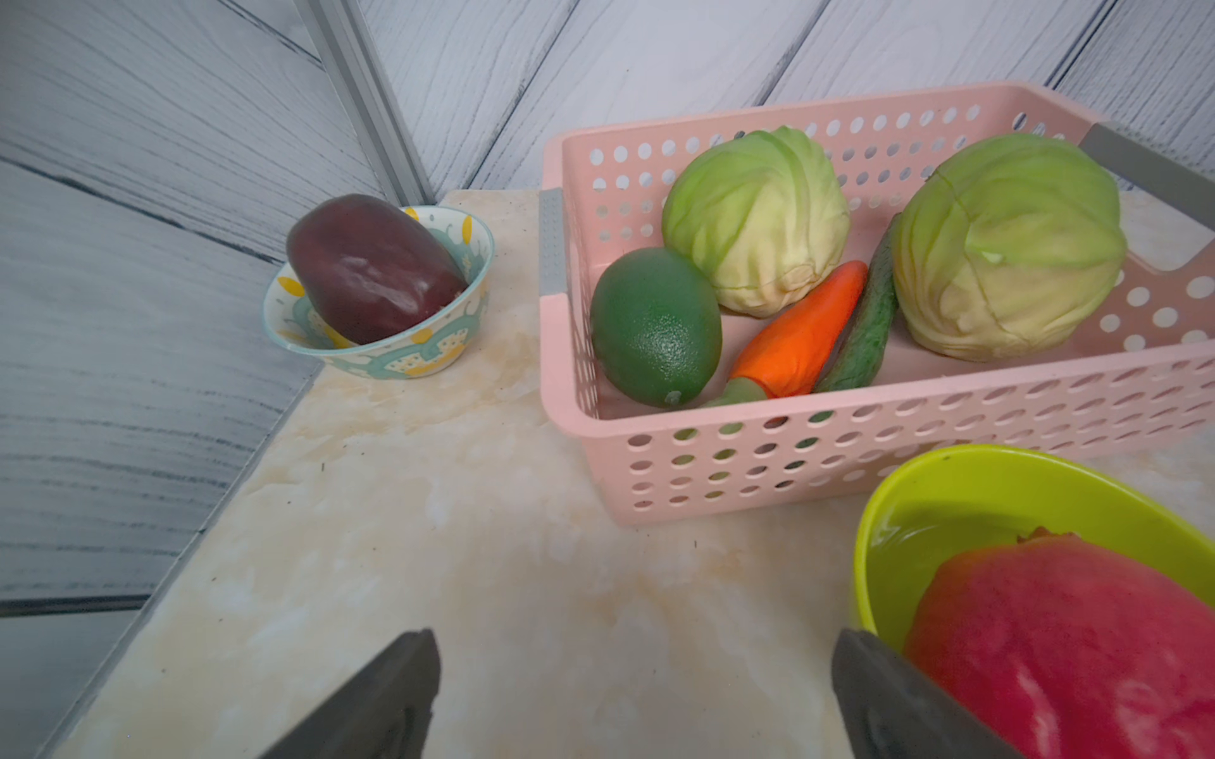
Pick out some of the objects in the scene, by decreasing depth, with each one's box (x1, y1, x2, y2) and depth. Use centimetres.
patterned bowl: [263, 206, 495, 379]; 21.1 cm
green cucumber: [813, 214, 899, 393]; 20.8 cm
orange carrot: [730, 261, 868, 398]; 19.8 cm
purple eggplant: [287, 194, 467, 344]; 19.7 cm
green cabbage: [662, 127, 850, 318]; 19.5 cm
green avocado: [590, 247, 722, 409]; 18.3 cm
green cabbage: [892, 134, 1127, 361]; 17.3 cm
pink plastic basket: [540, 83, 1215, 524]; 13.6 cm

